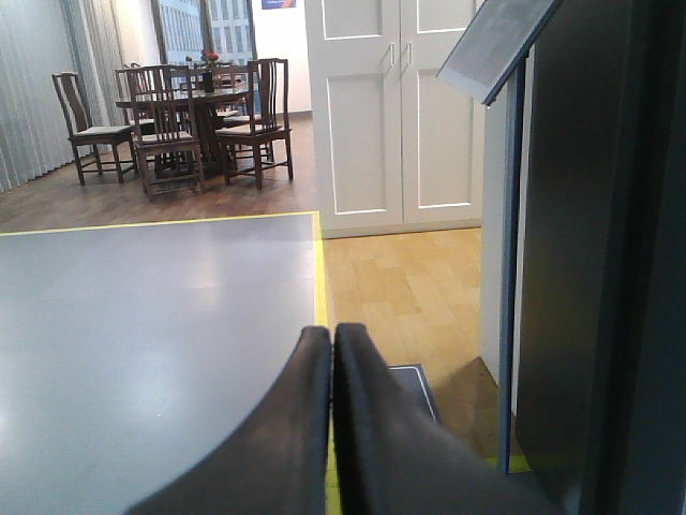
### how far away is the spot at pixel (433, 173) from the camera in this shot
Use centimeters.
It's roughly 299.5 cm from the lens.

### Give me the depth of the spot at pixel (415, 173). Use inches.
Its depth is about 117.9 in.

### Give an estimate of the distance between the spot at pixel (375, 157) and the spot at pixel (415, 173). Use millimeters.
approx 245 mm

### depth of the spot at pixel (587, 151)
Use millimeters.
It's roughly 909 mm from the lens.

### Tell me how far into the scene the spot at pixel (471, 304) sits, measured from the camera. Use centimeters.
217.7 cm from the camera.

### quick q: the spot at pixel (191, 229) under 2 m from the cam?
No.

